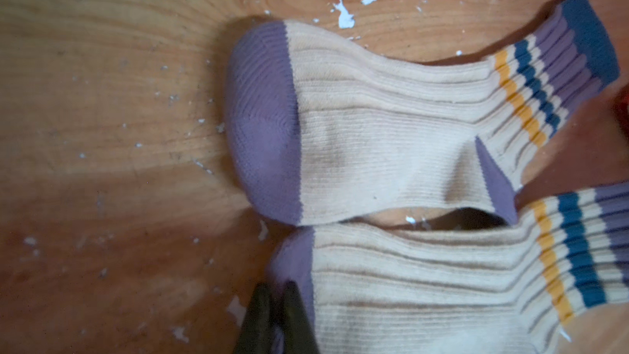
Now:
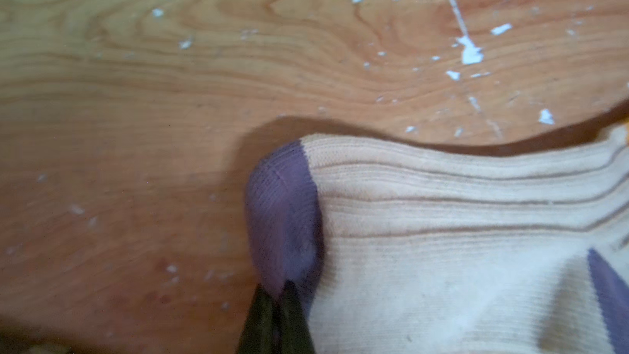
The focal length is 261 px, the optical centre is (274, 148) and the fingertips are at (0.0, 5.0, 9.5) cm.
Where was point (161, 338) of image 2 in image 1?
[19, 322]
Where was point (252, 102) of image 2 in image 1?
[128, 52]
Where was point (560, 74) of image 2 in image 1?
[412, 42]
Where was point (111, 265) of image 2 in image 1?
out of view
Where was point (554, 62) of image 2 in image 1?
[408, 32]
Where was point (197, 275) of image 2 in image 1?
[66, 243]
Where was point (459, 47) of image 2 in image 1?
[335, 12]
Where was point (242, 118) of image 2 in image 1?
[117, 69]
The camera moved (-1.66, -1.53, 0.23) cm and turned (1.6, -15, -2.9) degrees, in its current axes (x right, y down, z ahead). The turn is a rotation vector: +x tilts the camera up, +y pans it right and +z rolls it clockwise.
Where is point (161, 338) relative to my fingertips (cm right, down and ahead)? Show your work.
Match in image 1: (19, 322)
Lens distortion: small
Corrected for the turn = (19, 322) rotated by (-1.6, 15, 2.9) degrees = (118, 290)
Disparity in y = 290 − 338 = -48 px
Pixels from centre = 290 − 148 = 142 px
Depth = (focal length × move down − pixels from centre × move ahead) ÷ disparity = (261 × (-1.53) − 142 × 0.23) ÷ (-48) = (-399.33 − 32.66) ÷ (-48) = -431.99 ÷ (-48) = 9.0 cm
Right of the camera ≈ -3.9 cm
Down from the camera ≈ 6.2 cm
Offset = (right, down, depth) − fingertips = (-3.9, 6.2, 9.0) − (0.0, 5.0, 9.5) = (-3.9, 1.2, -0.5) cm
Between the fingers? maybe
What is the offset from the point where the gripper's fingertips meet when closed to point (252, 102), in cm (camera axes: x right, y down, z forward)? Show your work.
Match in image 1: (128, 52)
Lens distortion: small
Corrected for the turn = (128, 52) rotated by (-1.6, 15, 2.9) degrees = (213, 64)
Disparity in x = 213 − 252 = -39 px
Pixels from centre = 213 − 274 = -61 px
Depth = (focal length × move right − pixels from centre × move ahead) ÷ disparity = (261 × (-1.66) − (-61) × 0.23) ÷ (-39) = (-433.26 − (-14.03)) ÷ (-39) = -419.23 ÷ (-39) = 10.7 cm
Right of the camera = (x − centre x) × depth ÷ focal length = (252 − 274) × 10.7 ÷ 261 = -0.9 cm
Down from the camera = (y − centre y) × depth ÷ focal length = (102 − 148) × 10.7 ÷ 261 = -1.9 cm
Offset = (right, down, depth) − fingertips = (-0.9, -1.9, 10.7) − (0.0, 5.0, 9.5) = (-0.9, -6.9, 1.2) cm
Between the fingers? no
